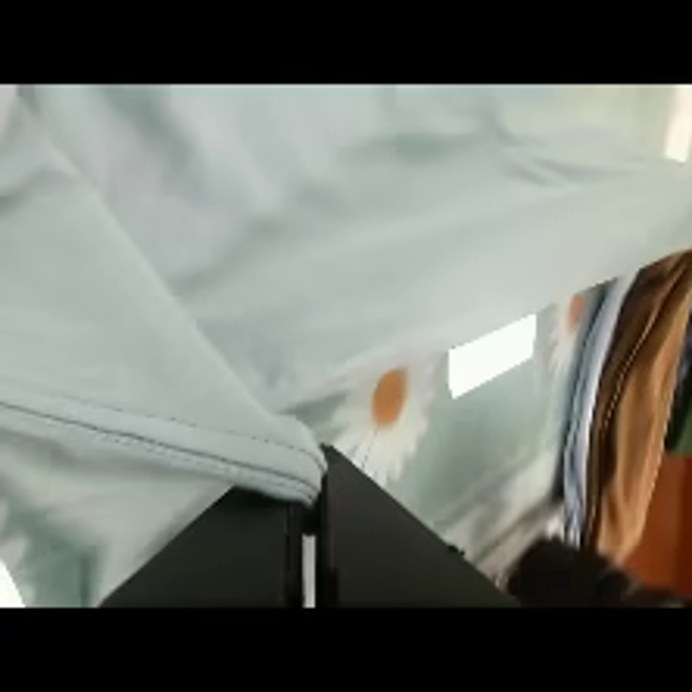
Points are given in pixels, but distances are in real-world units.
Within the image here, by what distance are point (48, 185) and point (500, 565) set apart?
53.4cm

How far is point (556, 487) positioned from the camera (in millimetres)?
773

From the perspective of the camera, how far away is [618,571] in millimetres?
665

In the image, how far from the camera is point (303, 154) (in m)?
0.37

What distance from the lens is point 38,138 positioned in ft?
0.86

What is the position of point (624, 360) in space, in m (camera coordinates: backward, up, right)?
(-0.745, -0.014, 0.274)

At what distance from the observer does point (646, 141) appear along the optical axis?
2.431 feet

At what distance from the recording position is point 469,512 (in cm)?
61.8

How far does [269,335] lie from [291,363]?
0.02 metres

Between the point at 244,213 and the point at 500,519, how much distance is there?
43.6cm

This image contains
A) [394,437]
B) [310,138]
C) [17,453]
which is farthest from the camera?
[394,437]

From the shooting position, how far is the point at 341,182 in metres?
0.39

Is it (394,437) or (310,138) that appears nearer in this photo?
(310,138)

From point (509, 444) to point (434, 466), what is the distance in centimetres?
12.9

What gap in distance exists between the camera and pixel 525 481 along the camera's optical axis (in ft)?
2.31

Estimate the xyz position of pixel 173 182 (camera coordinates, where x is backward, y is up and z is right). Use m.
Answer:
(-0.310, 0.068, -0.072)

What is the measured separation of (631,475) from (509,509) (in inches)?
7.14

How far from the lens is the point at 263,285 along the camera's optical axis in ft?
1.18

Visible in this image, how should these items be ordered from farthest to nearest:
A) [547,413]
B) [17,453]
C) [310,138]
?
1. [547,413]
2. [310,138]
3. [17,453]

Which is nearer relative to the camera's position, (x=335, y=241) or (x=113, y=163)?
(x=113, y=163)

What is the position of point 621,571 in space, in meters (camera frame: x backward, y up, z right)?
(-0.667, -0.200, 0.244)

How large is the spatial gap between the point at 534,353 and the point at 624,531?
0.902 ft

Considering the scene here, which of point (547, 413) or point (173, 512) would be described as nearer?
point (173, 512)
